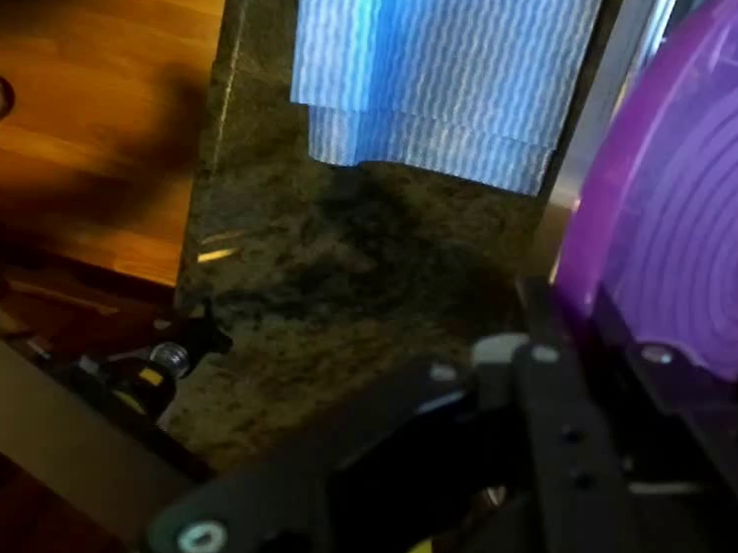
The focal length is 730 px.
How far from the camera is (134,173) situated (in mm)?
1470

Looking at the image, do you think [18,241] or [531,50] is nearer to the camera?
[531,50]

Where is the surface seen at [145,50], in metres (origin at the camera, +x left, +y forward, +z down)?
(0.415, 1.382, -0.424)

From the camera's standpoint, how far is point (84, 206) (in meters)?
1.506

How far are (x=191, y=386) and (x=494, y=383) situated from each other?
445 millimetres

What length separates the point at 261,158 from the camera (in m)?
0.474

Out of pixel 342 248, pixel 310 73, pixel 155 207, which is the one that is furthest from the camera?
pixel 155 207

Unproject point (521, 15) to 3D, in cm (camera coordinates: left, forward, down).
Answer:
(-8.9, 41.4, -15.2)

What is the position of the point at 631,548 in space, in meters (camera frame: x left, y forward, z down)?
(-0.027, 0.074, 0.028)

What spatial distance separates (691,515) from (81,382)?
261 millimetres

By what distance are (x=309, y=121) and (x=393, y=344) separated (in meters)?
0.166

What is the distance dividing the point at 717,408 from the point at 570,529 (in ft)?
0.124

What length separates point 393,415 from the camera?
4.30 inches

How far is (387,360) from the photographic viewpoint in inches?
20.12

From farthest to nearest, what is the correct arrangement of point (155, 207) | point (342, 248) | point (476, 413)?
point (155, 207) > point (342, 248) > point (476, 413)

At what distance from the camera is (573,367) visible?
0.122m

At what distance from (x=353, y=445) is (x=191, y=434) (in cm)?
48.0

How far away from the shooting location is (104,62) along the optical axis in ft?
4.598

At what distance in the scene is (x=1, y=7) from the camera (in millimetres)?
1390

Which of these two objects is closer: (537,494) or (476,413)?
(537,494)

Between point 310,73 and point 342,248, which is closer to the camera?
point 310,73

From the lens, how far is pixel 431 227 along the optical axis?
47.2cm

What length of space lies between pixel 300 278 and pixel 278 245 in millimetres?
27
